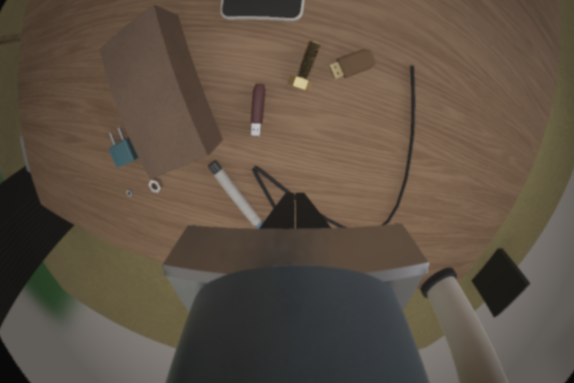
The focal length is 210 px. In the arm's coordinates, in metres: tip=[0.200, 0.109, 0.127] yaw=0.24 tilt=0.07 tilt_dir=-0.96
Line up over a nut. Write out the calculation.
Nut: at (154, 186)
Going straight down, the gripper lands at: (292, 150)
Offset right in the picture ≈ -0.175 m
Offset up in the picture ≈ -0.039 m
Picture right, in the arm's axes = (cos(yaw), sin(yaw)) = (cos(0.24), sin(0.24)) = (0.971, 0.238)
Picture up, in the arm's axes = (-sin(yaw), cos(yaw)) = (-0.238, 0.971)
Move = offset right × picture right + offset up × picture up = -0.175 × (0.971, 0.238) + (-0.039) × (-0.238, 0.971) = (-0.161, -0.080) m
New position = tip + move = (0.200, 0.109) + (-0.161, -0.080) = (0.039, 0.029) m
Distance to move = √((-0.161)² + (-0.080)²) = 0.180 m
Lined up before moving (within 0.02 m)? 0.180 ≥ 0.02, so no
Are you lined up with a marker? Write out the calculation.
Marker: at (234, 193)
Going straight down, the gripper lands at: (292, 150)
Offset right in the picture ≈ -0.064 m
Offset up in the picture ≈ -0.044 m
Picture right, in the arm's axes = (cos(yaw), sin(yaw)) = (cos(0.24), sin(0.24)) = (0.971, 0.238)
Picture up, in the arm's axes = (-sin(yaw), cos(yaw)) = (-0.238, 0.971)
Move = offset right × picture right + offset up × picture up = -0.064 × (0.971, 0.238) + (-0.044) × (-0.238, 0.971) = (-0.052, -0.058) m
New position = tip + move = (0.200, 0.109) + (-0.052, -0.058) = (0.148, 0.051) m
Distance to move = √((-0.052)² + (-0.058)²) = 0.078 m
Lined up (within 0.02 m)? 0.078 ≥ 0.02, so no
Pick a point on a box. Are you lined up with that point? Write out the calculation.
Box: at (159, 93)
Going straight down, the gripper lands at: (292, 150)
Offset right in the picture ≈ -0.109 m
Offset up in the picture ≈ 0.071 m
Picture right, in the arm's axes = (cos(yaw), sin(yaw)) = (cos(0.24), sin(0.24)) = (0.971, 0.238)
Picture up, in the arm's axes = (-sin(yaw), cos(yaw)) = (-0.238, 0.971)
Move = offset right × picture right + offset up × picture up = -0.109 × (0.971, 0.238) + 0.071 × (-0.238, 0.971) = (-0.123, 0.043) m
New position = tip + move = (0.200, 0.109) + (-0.123, 0.043) = (0.077, 0.152) m
Distance to move = √((-0.123)² + 0.043²) = 0.130 m
Lined up (within 0.02 m)? 0.130 ≥ 0.02, so no
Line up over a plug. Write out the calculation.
Plug: at (257, 108)
Going straight down, the gripper lands at: (292, 150)
Offset right in the picture ≈ -0.032 m
Offset up in the picture ≈ 0.046 m
Picture right, in the arm's axes = (cos(yaw), sin(yaw)) = (cos(0.24), sin(0.24)) = (0.971, 0.238)
Picture up, in the arm's axes = (-sin(yaw), cos(yaw)) = (-0.238, 0.971)
Move = offset right × picture right + offset up × picture up = -0.032 × (0.971, 0.238) + 0.046 × (-0.238, 0.971) = (-0.042, 0.037) m
New position = tip + move = (0.200, 0.109) + (-0.042, 0.037) = (0.158, 0.146) m
Distance to move = √((-0.042)² + 0.037²) = 0.056 m
Lined up before moving (within 0.02 m)? 0.056 ≥ 0.02, so no
